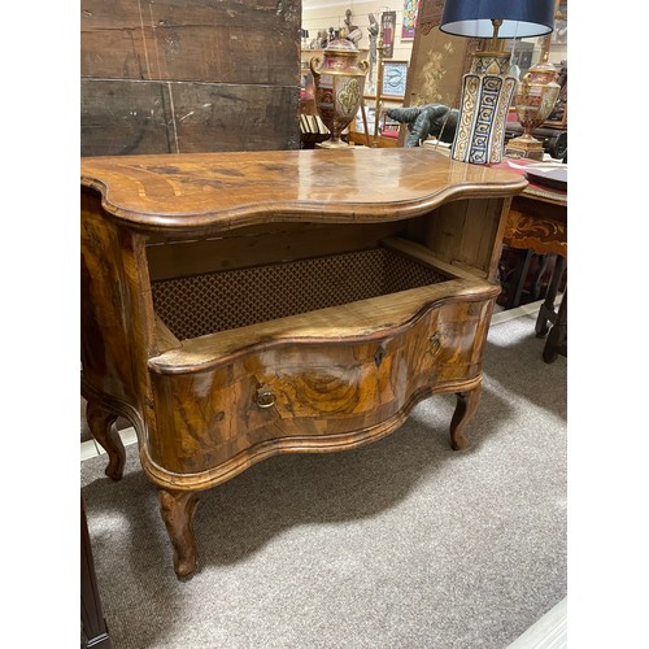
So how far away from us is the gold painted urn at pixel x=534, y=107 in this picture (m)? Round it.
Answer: approximately 2.91 m
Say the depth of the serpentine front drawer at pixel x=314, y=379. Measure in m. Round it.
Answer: approximately 1.73 m
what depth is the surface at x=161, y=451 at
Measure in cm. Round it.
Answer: approximately 166 cm
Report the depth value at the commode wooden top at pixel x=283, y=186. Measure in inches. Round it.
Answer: approximately 64 in
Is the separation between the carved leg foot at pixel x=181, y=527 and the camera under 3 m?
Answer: yes
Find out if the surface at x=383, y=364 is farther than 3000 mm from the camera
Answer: no
